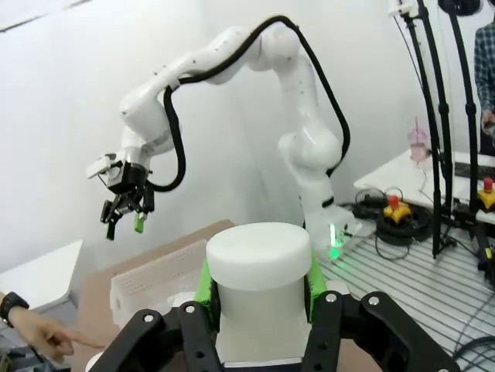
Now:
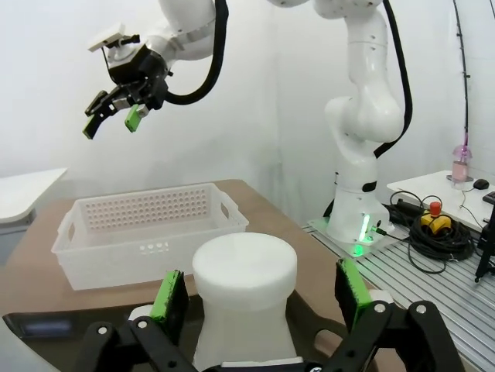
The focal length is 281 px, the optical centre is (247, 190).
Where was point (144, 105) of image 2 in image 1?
[142, 213]
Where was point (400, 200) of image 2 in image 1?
[366, 195]
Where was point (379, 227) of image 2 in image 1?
[346, 230]
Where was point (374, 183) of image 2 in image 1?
[331, 198]
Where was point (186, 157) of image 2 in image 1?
[179, 202]
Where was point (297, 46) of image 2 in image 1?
[249, 76]
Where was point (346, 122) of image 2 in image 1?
[295, 156]
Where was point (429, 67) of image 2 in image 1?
[379, 50]
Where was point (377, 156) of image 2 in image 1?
[329, 175]
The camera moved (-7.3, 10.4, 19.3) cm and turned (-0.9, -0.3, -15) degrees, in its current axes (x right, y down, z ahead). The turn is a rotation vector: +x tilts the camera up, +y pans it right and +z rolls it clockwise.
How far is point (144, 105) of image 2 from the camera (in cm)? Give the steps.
Match in image 1: (142, 213)
Lens distortion: too large to triangulate
Depth by eye ~ 36.8 cm
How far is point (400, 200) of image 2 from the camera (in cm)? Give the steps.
Match in image 1: (366, 195)
Lens distortion: too large to triangulate
Depth by eye ~ 94.7 cm
